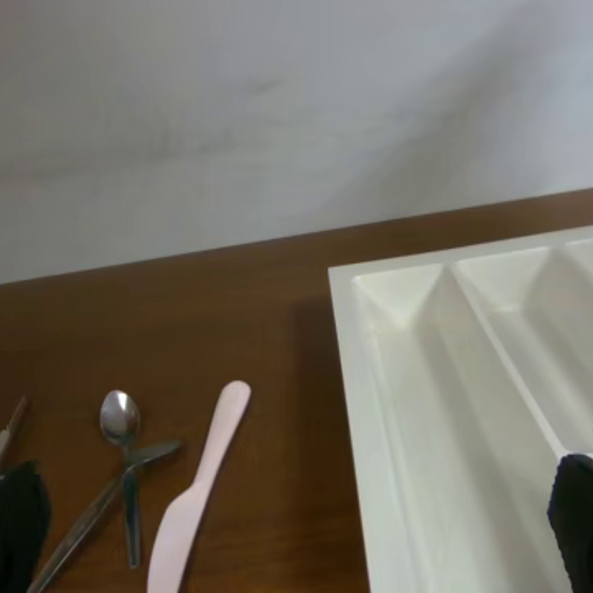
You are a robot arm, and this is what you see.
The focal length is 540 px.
In which direction, left or right, would the spoon near (121, 414) travel across the frame if it were brought toward the middle?
=> Right
Would a rule saying the gripper must be to the right of the pink knife near (178, 526), in the camera's view, be satisfied?
=> Yes
If this photo were mirrored left to right, would the spoon near (121, 414) end up on the right half?
=> Yes
